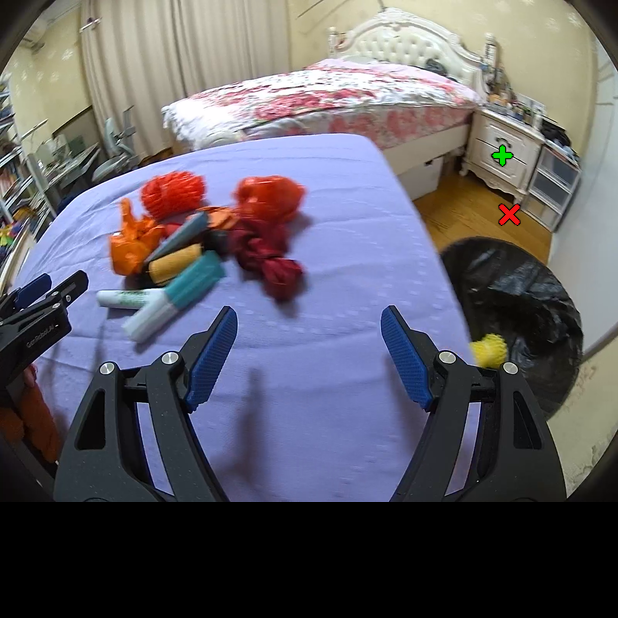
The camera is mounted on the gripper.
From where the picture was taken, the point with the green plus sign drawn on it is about 108 cm away.
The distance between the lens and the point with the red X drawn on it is 113 cm.
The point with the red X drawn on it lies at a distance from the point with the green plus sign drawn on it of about 40 cm.
